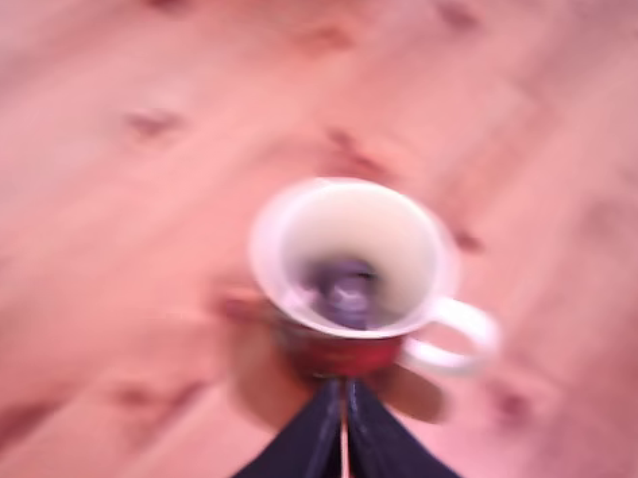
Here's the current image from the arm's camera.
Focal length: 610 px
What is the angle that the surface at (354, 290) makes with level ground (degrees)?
Around 6°.
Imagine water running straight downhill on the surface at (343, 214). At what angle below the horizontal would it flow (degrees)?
Around 82°.
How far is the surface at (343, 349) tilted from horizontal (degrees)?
Around 84°.
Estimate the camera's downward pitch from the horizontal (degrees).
Around 53°.
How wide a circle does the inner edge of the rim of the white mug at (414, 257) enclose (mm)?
Around 76 millimetres.
